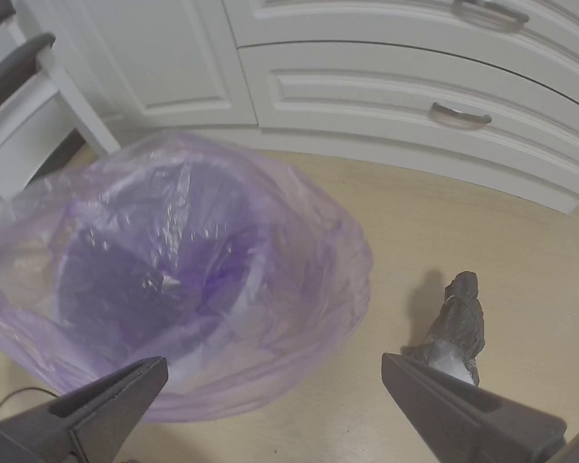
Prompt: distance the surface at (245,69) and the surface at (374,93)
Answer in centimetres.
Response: Roughly 24.1 centimetres in a straight line.

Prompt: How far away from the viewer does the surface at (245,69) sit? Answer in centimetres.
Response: About 39.2 centimetres from the camera.

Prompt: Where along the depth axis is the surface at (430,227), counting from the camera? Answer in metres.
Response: 0.416 metres.

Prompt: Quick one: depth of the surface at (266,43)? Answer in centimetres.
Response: Close to 34.0 centimetres.

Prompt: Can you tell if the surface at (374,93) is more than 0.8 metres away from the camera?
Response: no

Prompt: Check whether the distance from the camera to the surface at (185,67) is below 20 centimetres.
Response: no

